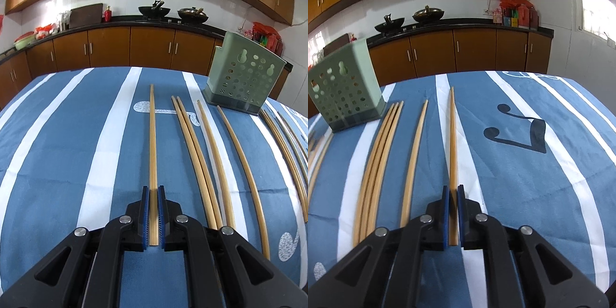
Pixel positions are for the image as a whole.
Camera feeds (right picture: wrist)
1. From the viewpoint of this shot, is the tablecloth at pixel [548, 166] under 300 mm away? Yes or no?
Yes.
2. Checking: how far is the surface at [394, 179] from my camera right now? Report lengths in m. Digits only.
0.142
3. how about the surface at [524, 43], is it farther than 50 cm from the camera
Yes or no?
Yes.
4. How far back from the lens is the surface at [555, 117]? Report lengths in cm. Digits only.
20.8
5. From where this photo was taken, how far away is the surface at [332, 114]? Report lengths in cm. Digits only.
17.8
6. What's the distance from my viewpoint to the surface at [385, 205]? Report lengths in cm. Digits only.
12.2
